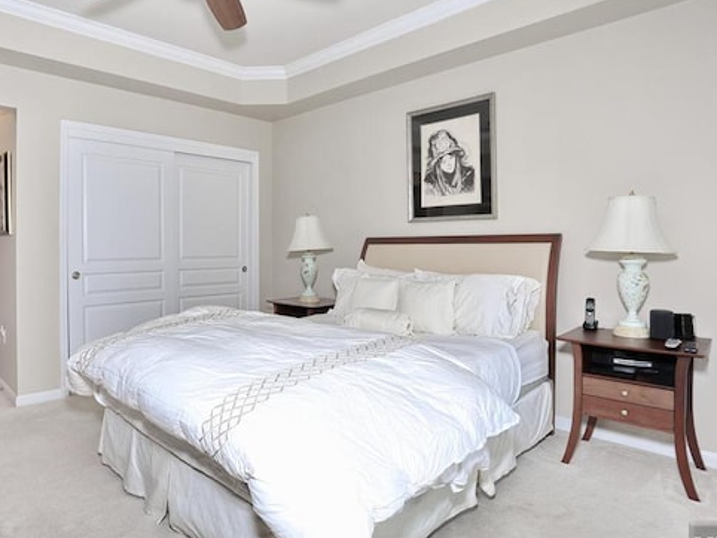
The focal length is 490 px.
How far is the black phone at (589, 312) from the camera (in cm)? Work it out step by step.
Opposite edges: (592, 297), (589, 330)
Actual size across the view ≈ 19.9 cm
Apparent size = sqrt((592 - 589)^2 + (330 - 297)^2) = 33 px
Depth = focal length * actual size / apparent size = 490 * 19.9 / 33 = 295.5 cm
